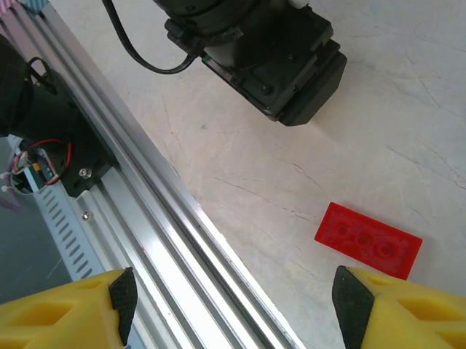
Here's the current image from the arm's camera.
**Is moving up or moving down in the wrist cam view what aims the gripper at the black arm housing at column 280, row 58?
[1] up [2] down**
1

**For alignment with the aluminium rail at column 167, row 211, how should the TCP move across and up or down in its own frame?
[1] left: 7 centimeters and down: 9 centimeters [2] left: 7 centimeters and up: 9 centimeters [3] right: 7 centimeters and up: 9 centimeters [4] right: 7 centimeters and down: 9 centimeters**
1

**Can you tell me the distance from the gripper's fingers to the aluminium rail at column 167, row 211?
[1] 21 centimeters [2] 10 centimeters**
1

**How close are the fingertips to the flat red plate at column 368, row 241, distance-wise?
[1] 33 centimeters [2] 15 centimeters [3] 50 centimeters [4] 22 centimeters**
2

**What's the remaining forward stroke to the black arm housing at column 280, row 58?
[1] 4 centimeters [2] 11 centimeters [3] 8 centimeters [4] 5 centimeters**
2

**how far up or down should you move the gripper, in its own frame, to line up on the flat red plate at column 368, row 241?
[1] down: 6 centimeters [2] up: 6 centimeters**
1

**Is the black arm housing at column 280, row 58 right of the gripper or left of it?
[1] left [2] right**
2

